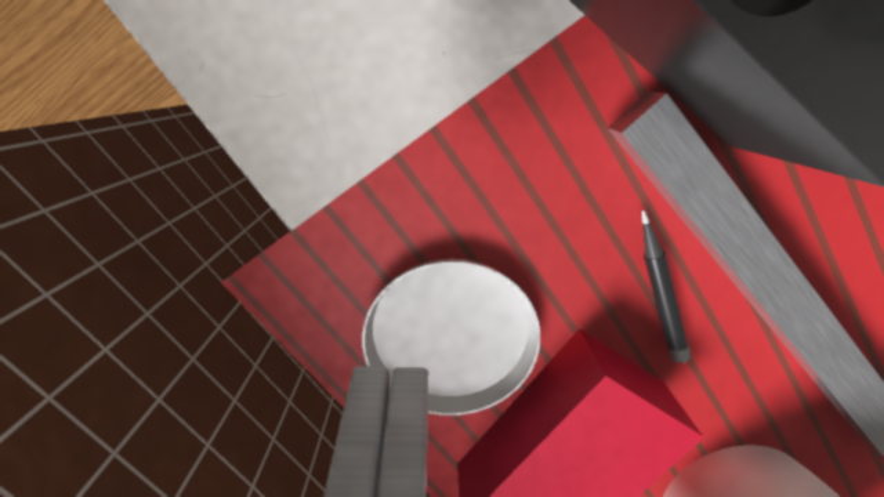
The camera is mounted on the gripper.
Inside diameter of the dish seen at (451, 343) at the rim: 0.086 metres
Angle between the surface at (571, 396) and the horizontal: 90°
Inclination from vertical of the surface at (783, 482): 6°
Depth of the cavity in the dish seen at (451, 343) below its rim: 0.010 metres
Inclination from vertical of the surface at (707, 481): 8°
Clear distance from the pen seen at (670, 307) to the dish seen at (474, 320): 0.059 metres
